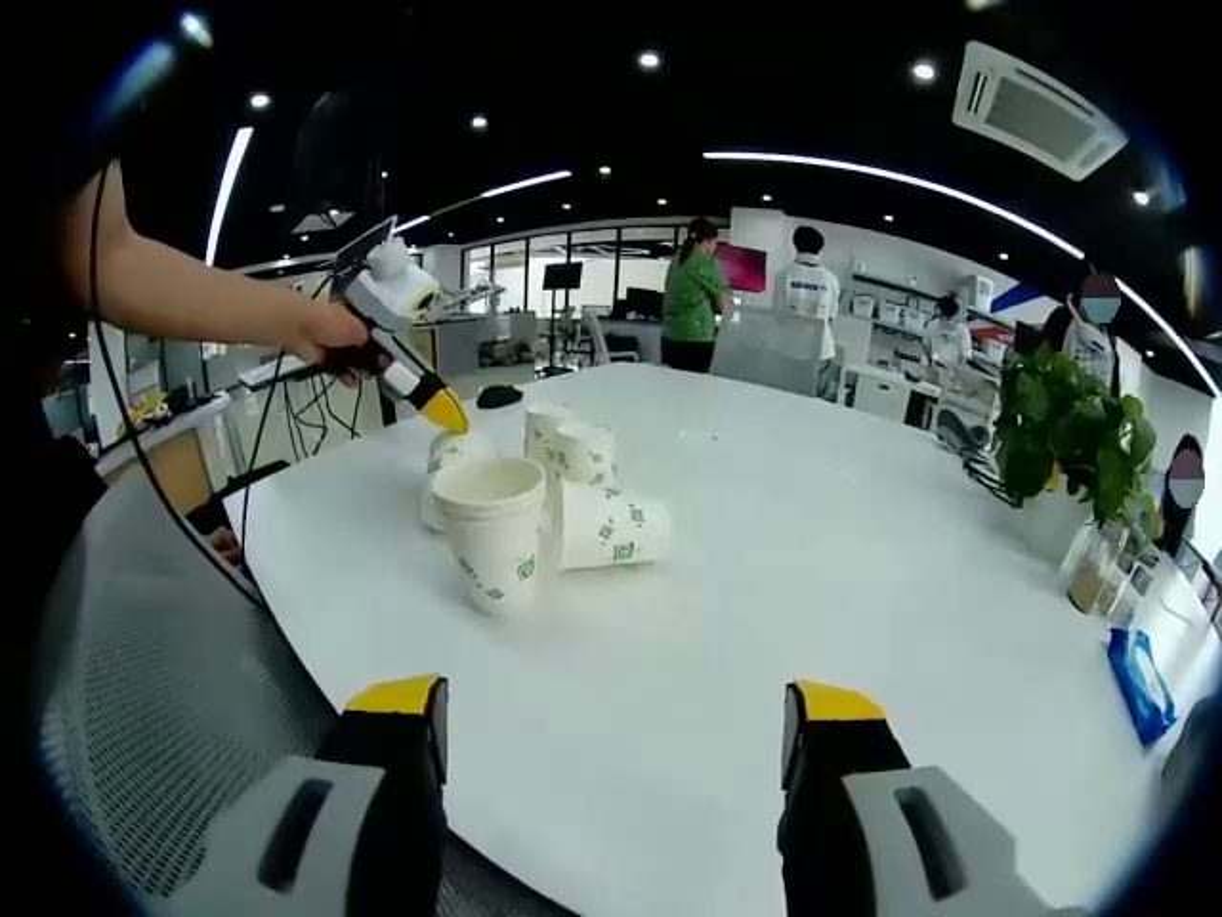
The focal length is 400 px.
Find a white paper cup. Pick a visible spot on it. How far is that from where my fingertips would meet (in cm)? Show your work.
Where the fingertips would meet: pixel (644, 654), depth ≈ 12.8 cm
White paper cup: pixel (506, 577), depth ≈ 25.5 cm
Forward = object depth − fingertip depth = 25.5 − 12.8 = 12.7 cm
Right of the fingertips ≈ -8.0 cm
Down from the fingertips ≈ 0.3 cm
Distance = √(forward² + right² + down²) = √(12.7² + (-8.0)² + 0.3²) = 15.0 cm
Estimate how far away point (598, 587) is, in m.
0.295
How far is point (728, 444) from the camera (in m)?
0.609
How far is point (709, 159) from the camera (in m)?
2.953
